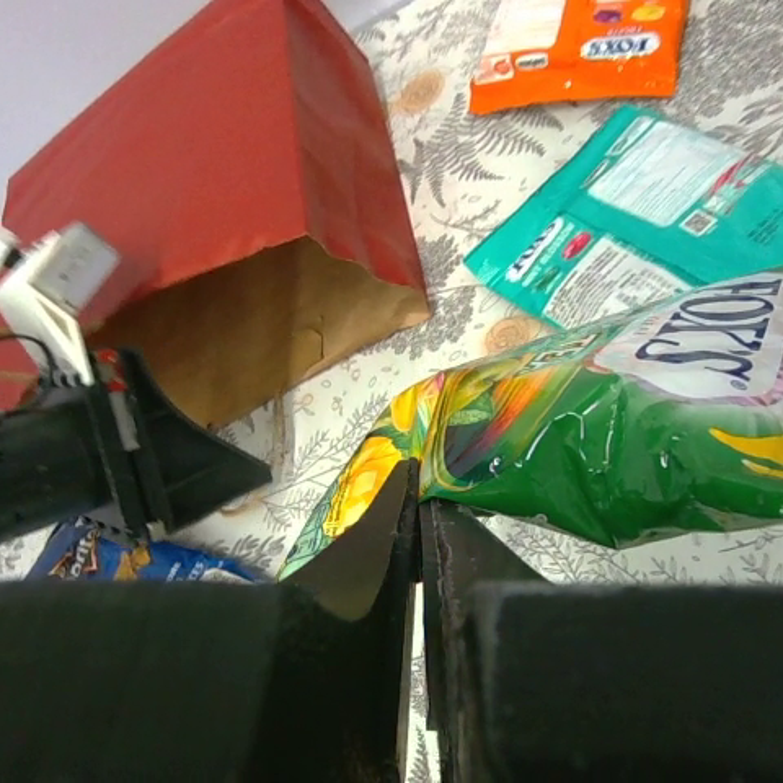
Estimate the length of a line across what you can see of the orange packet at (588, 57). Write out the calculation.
Physical span ≈ 12.6 cm
Opposite edges: (482, 57), (679, 57)
Span in the image = 679 - 482 = 197 px
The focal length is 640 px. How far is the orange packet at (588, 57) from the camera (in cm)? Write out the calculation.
Distance = focal length * physical span / span in the image = 640 * 12.6 / 197 = 40.9 cm
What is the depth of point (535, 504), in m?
0.110
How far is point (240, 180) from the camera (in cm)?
34.3
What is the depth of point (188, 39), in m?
0.449
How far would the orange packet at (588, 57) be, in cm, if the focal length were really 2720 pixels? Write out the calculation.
Distance = focal length * physical span / span in the image = 2720 * 12.6 / 197 = 174.0 cm
